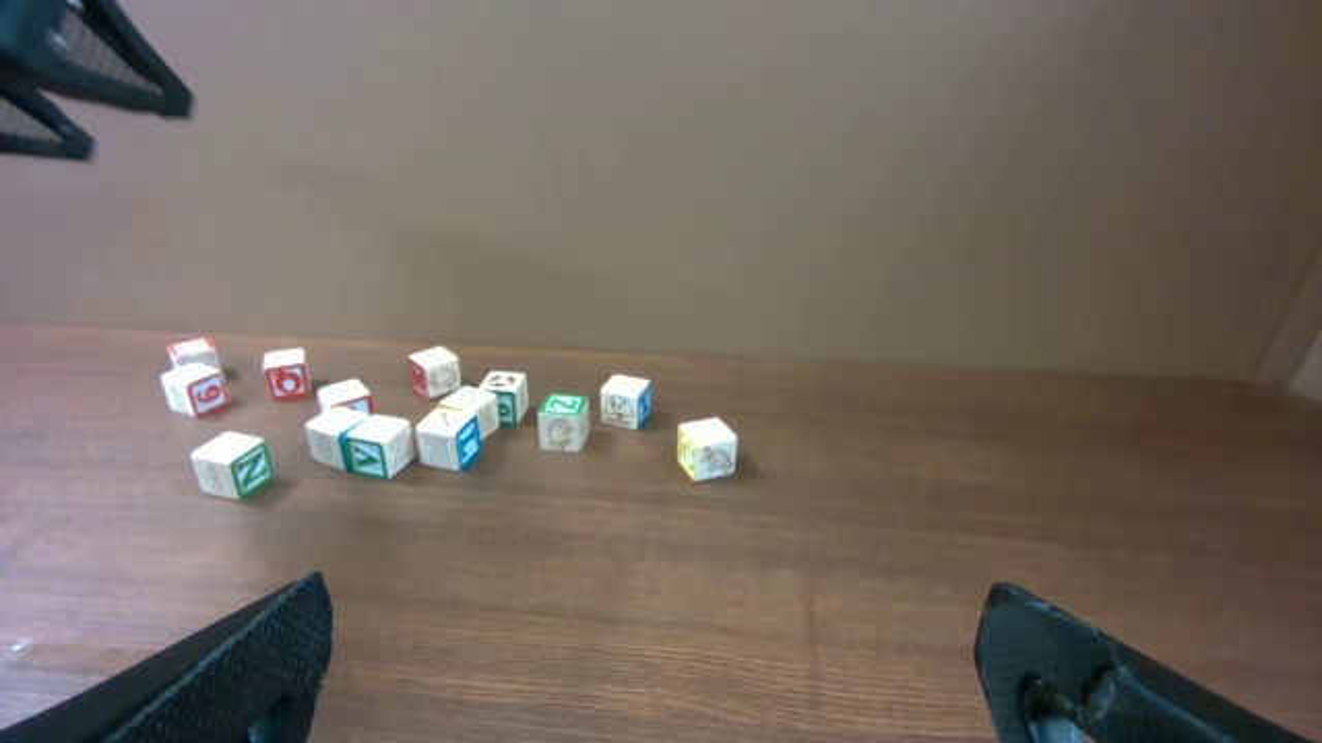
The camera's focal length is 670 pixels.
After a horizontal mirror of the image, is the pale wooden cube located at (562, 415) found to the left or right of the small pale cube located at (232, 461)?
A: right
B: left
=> B
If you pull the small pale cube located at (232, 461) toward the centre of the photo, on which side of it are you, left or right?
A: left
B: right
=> B
